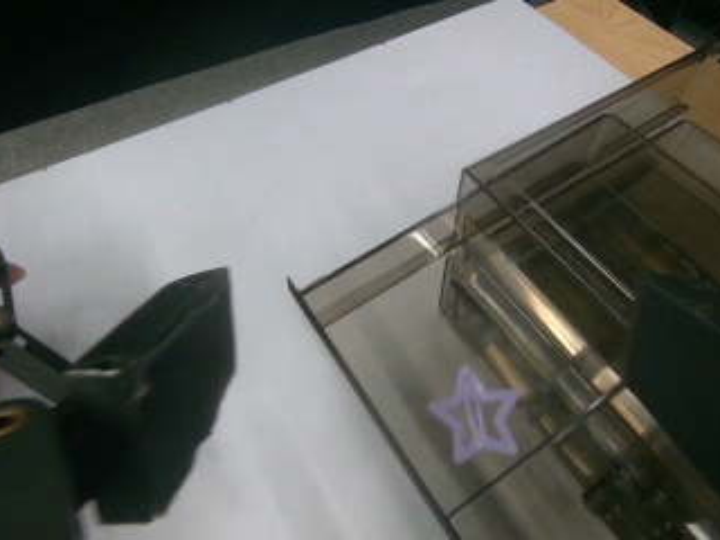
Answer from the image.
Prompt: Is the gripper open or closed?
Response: Open

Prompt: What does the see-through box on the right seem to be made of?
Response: It seems to be made of tinted, transparent plastic.

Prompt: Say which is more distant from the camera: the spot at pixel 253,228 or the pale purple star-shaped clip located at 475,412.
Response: The spot at pixel 253,228.

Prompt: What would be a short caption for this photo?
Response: Gripper near a see-through drawer unit

